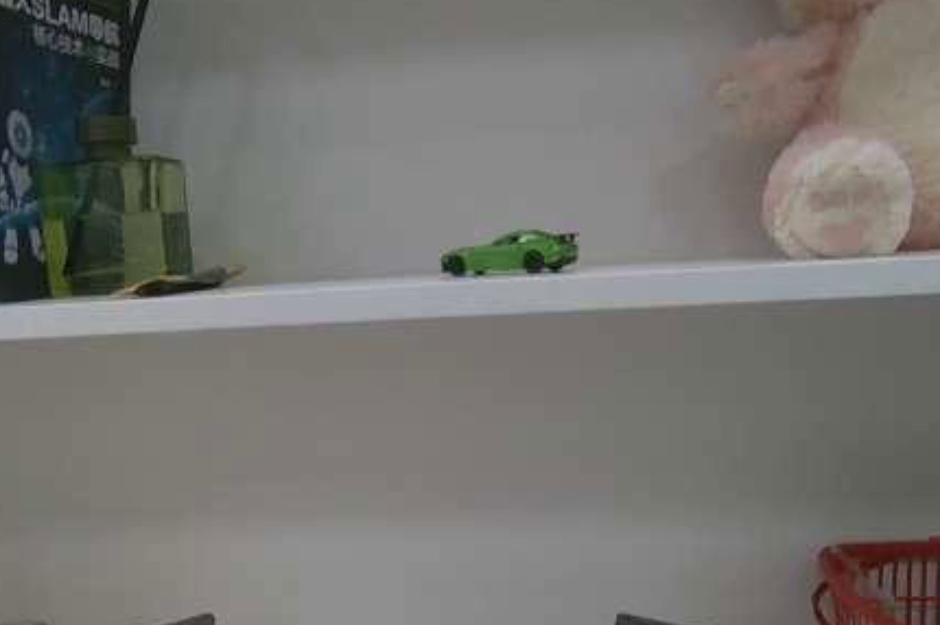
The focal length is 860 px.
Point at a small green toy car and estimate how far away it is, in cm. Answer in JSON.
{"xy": [532, 248], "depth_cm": 49.2}
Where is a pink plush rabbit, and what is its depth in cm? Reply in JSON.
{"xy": [925, 5], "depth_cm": 50.3}
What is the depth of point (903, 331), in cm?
64.8
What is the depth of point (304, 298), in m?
0.461
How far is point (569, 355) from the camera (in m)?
0.682
